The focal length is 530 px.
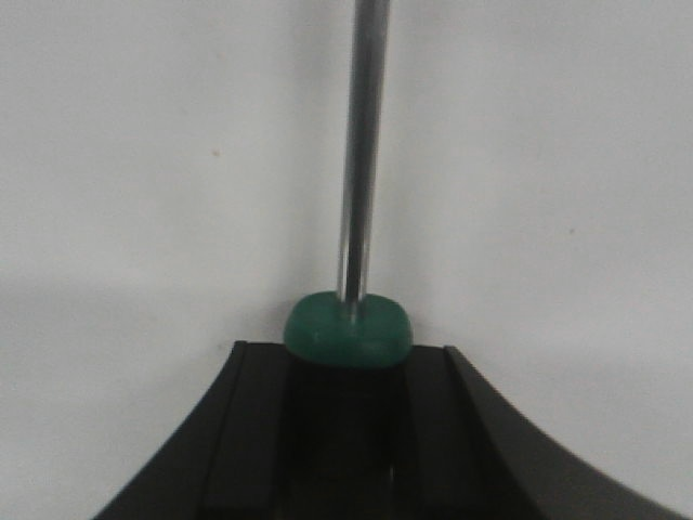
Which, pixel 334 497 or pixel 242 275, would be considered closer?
pixel 334 497

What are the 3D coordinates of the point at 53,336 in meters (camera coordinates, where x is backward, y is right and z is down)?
(-0.144, -0.078, 0.025)

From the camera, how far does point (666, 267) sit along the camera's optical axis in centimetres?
14.4

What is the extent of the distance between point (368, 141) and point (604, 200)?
0.071 meters

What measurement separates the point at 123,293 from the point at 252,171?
4.7cm

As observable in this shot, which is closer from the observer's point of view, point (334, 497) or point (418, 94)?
point (334, 497)

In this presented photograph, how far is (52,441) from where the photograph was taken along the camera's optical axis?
0.501 feet

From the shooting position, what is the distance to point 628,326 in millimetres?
148

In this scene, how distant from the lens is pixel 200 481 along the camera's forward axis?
7.1cm

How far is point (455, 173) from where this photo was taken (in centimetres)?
13.5

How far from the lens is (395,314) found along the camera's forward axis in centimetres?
11.2

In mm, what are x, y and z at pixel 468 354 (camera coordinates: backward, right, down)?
(-149, 34, 31)

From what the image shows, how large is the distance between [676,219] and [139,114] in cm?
13.7

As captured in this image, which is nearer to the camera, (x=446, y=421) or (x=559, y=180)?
(x=446, y=421)

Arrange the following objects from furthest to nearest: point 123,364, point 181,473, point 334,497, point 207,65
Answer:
point 123,364, point 207,65, point 334,497, point 181,473

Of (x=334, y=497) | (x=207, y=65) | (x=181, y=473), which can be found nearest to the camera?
(x=181, y=473)

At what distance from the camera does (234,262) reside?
0.140 meters

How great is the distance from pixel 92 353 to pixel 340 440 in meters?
0.081

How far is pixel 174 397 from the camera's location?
150 millimetres

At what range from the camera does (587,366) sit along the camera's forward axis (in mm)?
151

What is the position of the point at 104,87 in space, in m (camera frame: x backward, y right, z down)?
(-0.127, -0.056, -0.036)

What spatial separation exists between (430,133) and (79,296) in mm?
99

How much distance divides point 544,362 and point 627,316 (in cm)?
2.5
